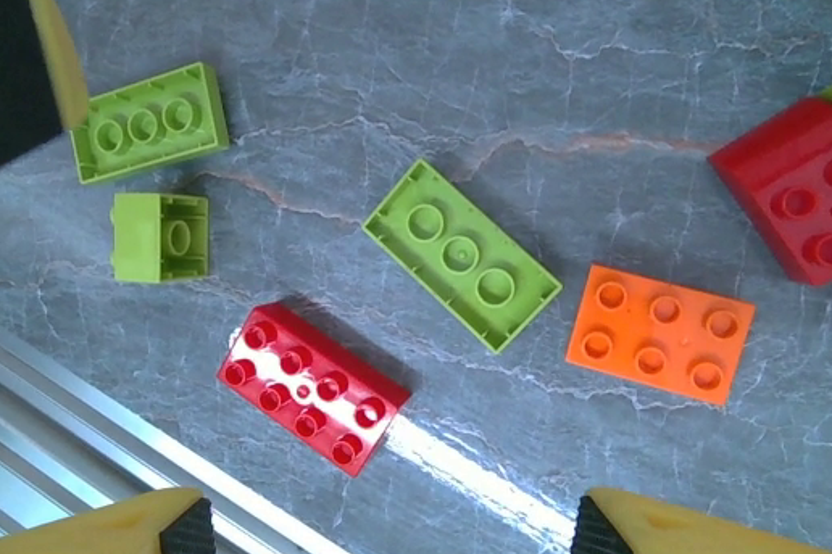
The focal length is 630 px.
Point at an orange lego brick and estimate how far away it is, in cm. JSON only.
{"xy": [668, 337], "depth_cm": 18.8}
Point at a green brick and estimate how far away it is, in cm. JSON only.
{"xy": [432, 229], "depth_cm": 21.6}
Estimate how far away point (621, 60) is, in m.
0.20
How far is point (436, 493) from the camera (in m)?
0.23
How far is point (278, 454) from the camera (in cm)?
24.8
